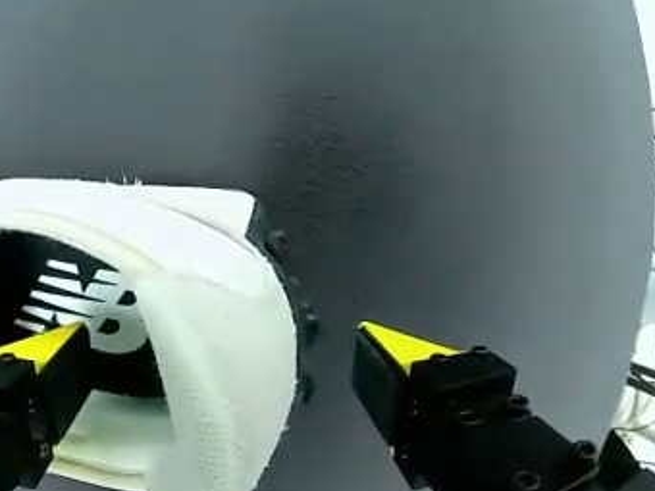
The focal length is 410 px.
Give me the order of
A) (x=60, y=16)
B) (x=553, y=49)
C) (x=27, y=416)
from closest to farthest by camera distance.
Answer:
(x=27, y=416)
(x=60, y=16)
(x=553, y=49)

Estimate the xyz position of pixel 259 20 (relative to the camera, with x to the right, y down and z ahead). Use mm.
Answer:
(-27, -100, 160)

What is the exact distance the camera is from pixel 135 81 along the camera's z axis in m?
0.151

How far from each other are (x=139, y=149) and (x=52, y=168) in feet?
0.140

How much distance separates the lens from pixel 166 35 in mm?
152

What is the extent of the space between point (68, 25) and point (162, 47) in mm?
52

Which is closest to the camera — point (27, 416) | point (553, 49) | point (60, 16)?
point (27, 416)

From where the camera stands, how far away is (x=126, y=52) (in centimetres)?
14.9

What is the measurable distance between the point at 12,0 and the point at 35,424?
0.203 meters

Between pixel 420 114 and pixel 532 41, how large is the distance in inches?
3.66

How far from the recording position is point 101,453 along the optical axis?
8.6 centimetres

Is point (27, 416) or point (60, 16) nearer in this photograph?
point (27, 416)

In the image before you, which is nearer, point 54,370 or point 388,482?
point 54,370

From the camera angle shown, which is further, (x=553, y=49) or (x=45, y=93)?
(x=553, y=49)

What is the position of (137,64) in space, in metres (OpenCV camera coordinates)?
(-0.081, -0.079, 0.151)

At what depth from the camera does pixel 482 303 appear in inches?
7.60

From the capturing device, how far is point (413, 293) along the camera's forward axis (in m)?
0.184

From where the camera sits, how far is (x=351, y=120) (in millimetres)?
172

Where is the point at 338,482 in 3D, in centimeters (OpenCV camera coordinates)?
(1.3, 12.4, 18.8)

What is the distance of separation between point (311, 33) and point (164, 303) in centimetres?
14.4

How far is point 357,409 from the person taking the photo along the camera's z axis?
0.185 m

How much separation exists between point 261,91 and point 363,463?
7.36 inches

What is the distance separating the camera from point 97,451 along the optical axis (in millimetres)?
87
